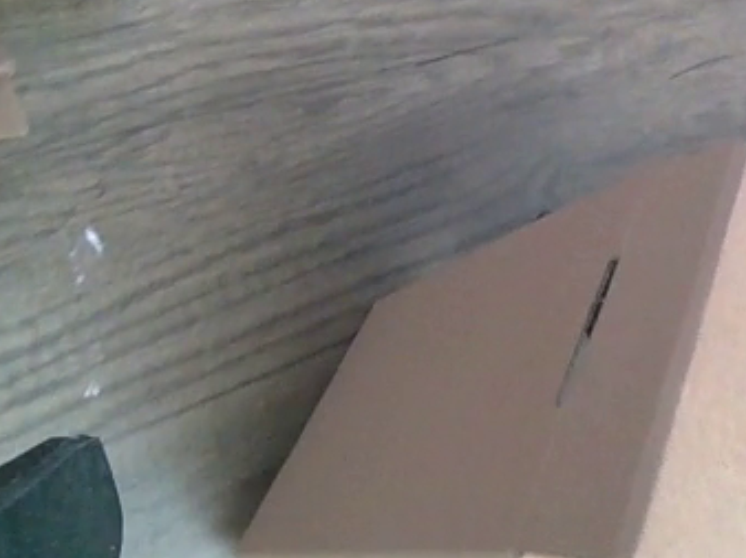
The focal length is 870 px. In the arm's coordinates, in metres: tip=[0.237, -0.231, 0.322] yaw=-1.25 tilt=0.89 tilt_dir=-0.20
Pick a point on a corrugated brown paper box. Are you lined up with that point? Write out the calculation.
Corrugated brown paper box: at (559, 426)
Spot straight below the gripper: (103, 454)
Error right in the image ≈ 0.084 m
Error up in the image ≈ 0.008 m
Image right, in the arm's axes = (cos(yaw), sin(yaw)) = (cos(-1.25), sin(-1.25)) = (0.315, -0.949)
Image up, in the arm's axes = (-sin(yaw), cos(yaw)) = (0.949, 0.315)
Move = error right × image right + error up × image up = 0.084 × (0.315, -0.949) + 0.008 × (0.949, 0.315) = (0.034, -0.077) m
Goal = tip + move = (0.237, -0.231) + (0.034, -0.077) = (0.271, -0.308) m
Length of the move = √(0.034² + (-0.077)²) = 0.084 m
Lined up (within 0.02 m)? 0.084 ≥ 0.02, so no
